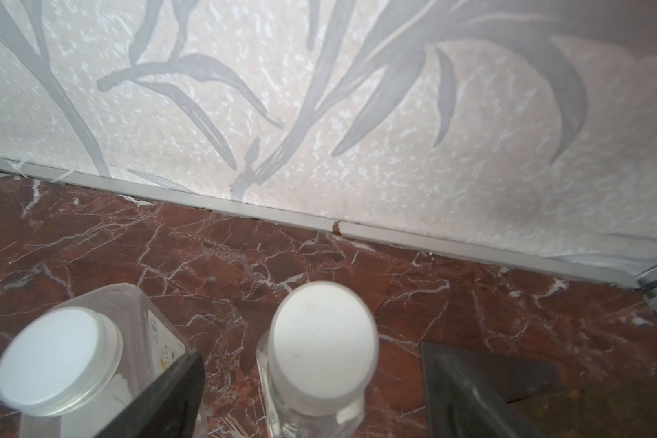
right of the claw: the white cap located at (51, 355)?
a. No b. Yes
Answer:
a
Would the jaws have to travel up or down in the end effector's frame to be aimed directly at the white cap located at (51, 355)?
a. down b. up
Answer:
a
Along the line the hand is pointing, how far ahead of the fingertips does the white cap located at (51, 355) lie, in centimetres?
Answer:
1.8 cm
